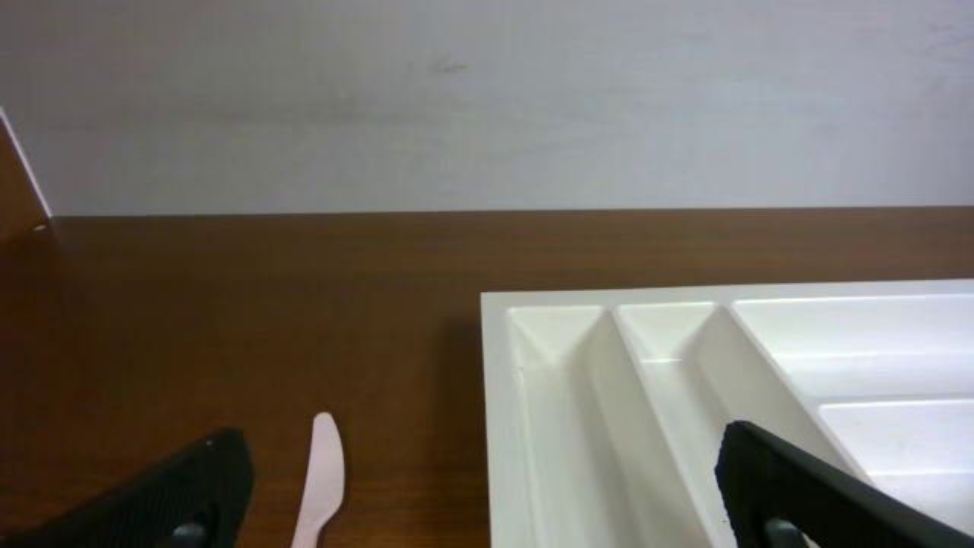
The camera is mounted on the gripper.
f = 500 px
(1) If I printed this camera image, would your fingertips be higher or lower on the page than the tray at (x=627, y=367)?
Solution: Lower
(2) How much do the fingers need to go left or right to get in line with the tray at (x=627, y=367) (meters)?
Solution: 0.087 meters right
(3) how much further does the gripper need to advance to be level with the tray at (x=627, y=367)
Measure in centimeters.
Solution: Roughly 18.3 centimeters
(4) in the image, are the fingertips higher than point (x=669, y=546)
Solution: Yes
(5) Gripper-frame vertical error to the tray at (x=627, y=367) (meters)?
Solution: 0.116 meters down
